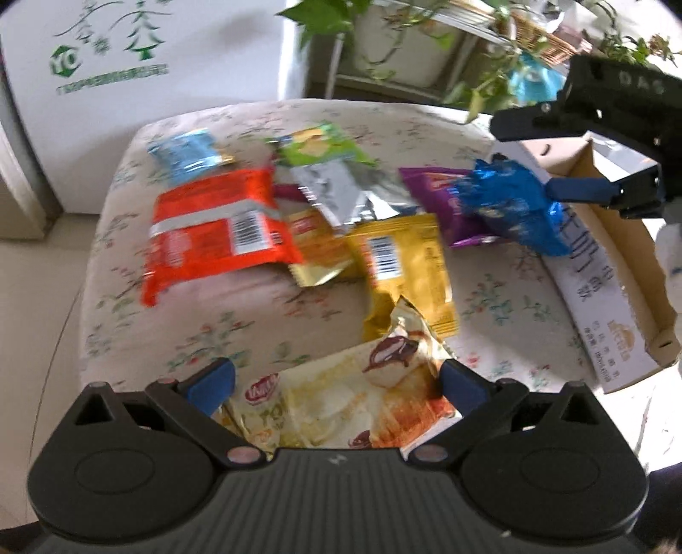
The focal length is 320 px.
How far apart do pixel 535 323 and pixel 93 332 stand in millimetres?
319

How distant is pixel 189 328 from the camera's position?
6.82 inches

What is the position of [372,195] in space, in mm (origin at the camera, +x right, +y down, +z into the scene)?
(23, -57, 196)

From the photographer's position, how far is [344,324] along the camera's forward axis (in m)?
0.19

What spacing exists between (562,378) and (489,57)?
410mm

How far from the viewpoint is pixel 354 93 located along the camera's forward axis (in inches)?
28.42

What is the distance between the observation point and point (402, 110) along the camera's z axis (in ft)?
1.26

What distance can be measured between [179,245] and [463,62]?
1.934 feet

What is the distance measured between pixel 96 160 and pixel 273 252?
0.47 m

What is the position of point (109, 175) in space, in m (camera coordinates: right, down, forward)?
(-0.399, -0.193, 0.426)

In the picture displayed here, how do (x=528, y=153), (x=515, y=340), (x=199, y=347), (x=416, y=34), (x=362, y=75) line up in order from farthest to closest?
(x=362, y=75)
(x=416, y=34)
(x=528, y=153)
(x=515, y=340)
(x=199, y=347)

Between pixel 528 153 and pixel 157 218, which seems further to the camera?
pixel 528 153

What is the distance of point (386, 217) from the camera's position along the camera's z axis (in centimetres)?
20.1

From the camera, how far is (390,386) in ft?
0.40

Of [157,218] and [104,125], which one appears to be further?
[104,125]

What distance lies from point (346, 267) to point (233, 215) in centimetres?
7.7

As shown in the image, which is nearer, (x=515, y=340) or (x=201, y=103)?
(x=515, y=340)

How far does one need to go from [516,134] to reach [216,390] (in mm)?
178

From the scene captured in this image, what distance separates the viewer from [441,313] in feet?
0.61

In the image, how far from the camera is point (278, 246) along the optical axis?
7.40 inches

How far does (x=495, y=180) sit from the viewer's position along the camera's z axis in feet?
0.58

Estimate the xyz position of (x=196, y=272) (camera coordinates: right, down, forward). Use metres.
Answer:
(-0.081, -0.008, 0.171)

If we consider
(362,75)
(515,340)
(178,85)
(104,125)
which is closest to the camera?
(515,340)
